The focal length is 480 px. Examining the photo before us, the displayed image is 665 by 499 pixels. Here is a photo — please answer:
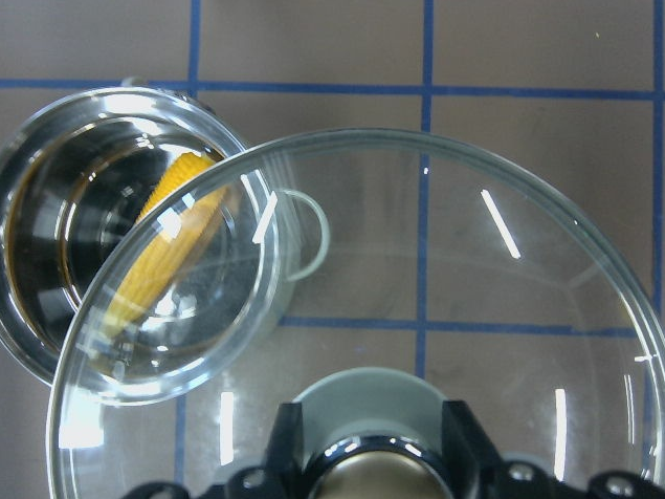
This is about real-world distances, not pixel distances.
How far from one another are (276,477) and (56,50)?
0.546 meters

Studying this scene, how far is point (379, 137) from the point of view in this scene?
0.194 meters

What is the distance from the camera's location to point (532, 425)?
49.4 cm

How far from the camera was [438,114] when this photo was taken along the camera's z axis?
1.609ft

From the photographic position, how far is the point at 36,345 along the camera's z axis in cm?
37.8

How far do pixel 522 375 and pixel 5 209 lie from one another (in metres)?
0.480

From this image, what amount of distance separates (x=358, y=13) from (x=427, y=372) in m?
0.373

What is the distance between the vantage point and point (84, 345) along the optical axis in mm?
190

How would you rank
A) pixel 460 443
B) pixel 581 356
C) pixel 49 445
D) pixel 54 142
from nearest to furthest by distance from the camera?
pixel 460 443
pixel 49 445
pixel 54 142
pixel 581 356

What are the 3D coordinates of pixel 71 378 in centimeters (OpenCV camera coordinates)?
(-10.1, 5.0, 18.8)

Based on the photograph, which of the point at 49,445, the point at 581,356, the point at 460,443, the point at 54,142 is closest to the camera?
the point at 460,443

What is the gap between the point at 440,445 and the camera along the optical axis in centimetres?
15.1

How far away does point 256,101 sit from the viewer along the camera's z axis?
0.497 metres

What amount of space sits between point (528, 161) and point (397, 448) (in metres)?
0.422

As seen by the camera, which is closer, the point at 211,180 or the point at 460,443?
the point at 460,443

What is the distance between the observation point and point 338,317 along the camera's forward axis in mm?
435

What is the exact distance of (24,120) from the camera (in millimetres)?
506

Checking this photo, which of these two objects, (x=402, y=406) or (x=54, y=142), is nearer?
(x=402, y=406)

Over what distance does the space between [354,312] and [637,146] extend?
0.333m

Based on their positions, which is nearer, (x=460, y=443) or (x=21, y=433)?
(x=460, y=443)

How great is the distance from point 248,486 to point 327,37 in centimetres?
47.2

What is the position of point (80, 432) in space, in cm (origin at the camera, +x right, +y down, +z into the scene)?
(-10.0, 7.2, 19.2)

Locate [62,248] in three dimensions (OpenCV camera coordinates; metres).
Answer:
(-0.243, 0.000, 0.437)
